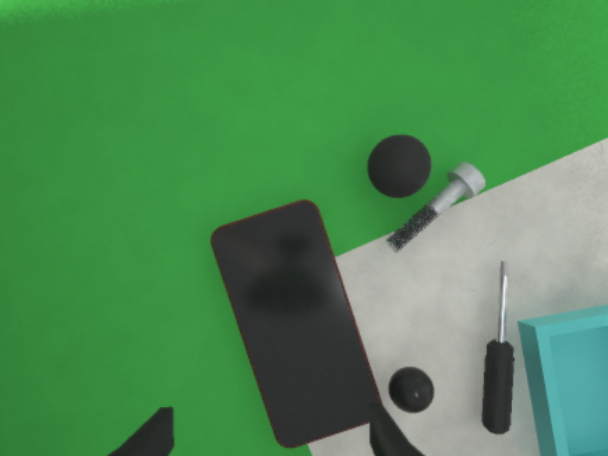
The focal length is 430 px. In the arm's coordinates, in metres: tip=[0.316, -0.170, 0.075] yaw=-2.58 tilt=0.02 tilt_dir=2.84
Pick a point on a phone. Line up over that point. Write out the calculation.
Phone: pixel (296, 322)
Going straight down, the gripper lands at: (282, 334)
Error right in the picture ≈ 0.009 m
Error up in the picture ≈ 0.009 m
Picture right, in the arm's axes = (cos(yaw), sin(yaw)) = (cos(-2.58), sin(-2.58)) = (-0.846, -0.533)
Picture up, in the arm's axes = (-sin(yaw), cos(yaw)) = (0.533, -0.846)
Move = error right * picture right + error up * picture up = 0.009 * (-0.846, -0.533) + 0.009 * (0.533, -0.846) = (-0.003, -0.012) m
Goal = tip + move = (0.316, -0.170) + (-0.003, -0.012) = (0.313, -0.182) m
Distance to move = sqrt((-0.003)^2 + (-0.012)^2) = 0.012 m
Already lined up (within 0.02 m)? 0.012 < 0.02, so yes
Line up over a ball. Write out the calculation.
Ball: pixel (412, 389)
Going straight down, the gripper lands at: (282, 334)
Error right in the picture ≈ 0.080 m
Error up in the picture ≈ -0.031 m
Picture right, in the arm's axes = (cos(yaw), sin(yaw)) = (cos(-2.58), sin(-2.58)) = (-0.846, -0.533)
Picture up, in the arm's axes = (-sin(yaw), cos(yaw)) = (0.533, -0.846)
Move = error right * picture right + error up * picture up = 0.080 * (-0.846, -0.533) + (-0.031) * (0.533, -0.846) = (-0.084, -0.016) m
Goal = tip + move = (0.316, -0.170) + (-0.084, -0.016) = (0.232, -0.186) m
Distance to move = sqrt((-0.084)^2 + (-0.016)^2) = 0.086 m
Already lined up (within 0.02 m)? 0.086 >= 0.02, so no
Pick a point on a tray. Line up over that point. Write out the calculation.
Tray: pixel (597, 392)
Going straight down, the gripper lands at: (282, 334)
Error right in the picture ≈ 0.214 m
Error up in the picture ≈ -0.043 m
Picture right, in the arm's axes = (cos(yaw), sin(yaw)) = (cos(-2.58), sin(-2.58)) = (-0.846, -0.533)
Picture up, in the arm's axes = (-sin(yaw), cos(yaw)) = (0.533, -0.846)
Move = error right * picture right + error up * picture up = 0.214 * (-0.846, -0.533) + (-0.043) * (0.533, -0.846) = (-0.204, -0.078) m
Goal = tip + move = (0.316, -0.170) + (-0.204, -0.078) = (0.112, -0.248) m
Distance to move = sqrt((-0.204)^2 + (-0.078)^2) = 0.218 m
Already lined up (within 0.02 m)? 0.218 >= 0.02, so no
